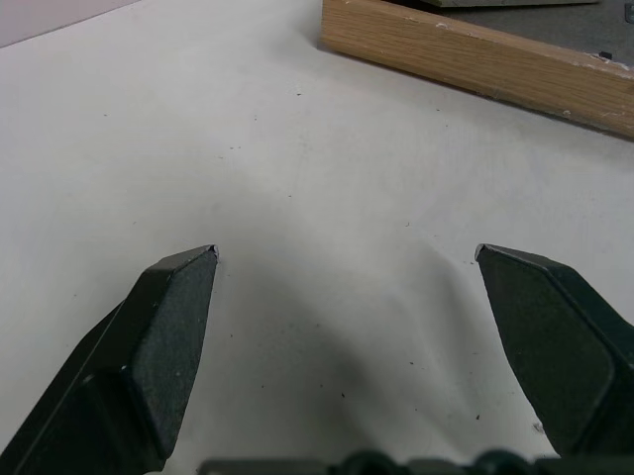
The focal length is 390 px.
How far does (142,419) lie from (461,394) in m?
0.08

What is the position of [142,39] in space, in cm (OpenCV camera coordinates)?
(-9.8, -11.2, 21.5)

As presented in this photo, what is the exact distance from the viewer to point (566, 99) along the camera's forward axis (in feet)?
0.55

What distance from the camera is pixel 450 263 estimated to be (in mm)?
125

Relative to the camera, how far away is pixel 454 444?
9.4 cm

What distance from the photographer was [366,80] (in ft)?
0.61

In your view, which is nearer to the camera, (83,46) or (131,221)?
(131,221)

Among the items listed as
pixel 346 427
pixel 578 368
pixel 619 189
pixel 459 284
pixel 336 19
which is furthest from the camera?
pixel 336 19

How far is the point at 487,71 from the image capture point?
172 millimetres

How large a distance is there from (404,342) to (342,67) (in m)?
0.14

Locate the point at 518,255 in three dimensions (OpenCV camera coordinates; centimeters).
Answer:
(4.6, 0.4, 8.8)

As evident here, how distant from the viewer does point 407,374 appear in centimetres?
10.3

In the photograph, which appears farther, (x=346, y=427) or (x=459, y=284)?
(x=459, y=284)

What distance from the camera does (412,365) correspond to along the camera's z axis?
0.344ft

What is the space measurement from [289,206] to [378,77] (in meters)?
0.09

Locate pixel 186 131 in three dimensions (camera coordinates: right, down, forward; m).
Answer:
(-0.054, -0.045, 0.162)

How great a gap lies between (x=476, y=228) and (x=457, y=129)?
5.5 centimetres

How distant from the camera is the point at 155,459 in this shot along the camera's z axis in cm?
6.9

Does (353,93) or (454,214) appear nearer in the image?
(454,214)

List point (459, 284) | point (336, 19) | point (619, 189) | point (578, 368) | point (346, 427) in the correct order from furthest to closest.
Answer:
point (336, 19)
point (619, 189)
point (459, 284)
point (346, 427)
point (578, 368)

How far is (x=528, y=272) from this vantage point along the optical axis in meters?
0.08

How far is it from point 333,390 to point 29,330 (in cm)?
8.6
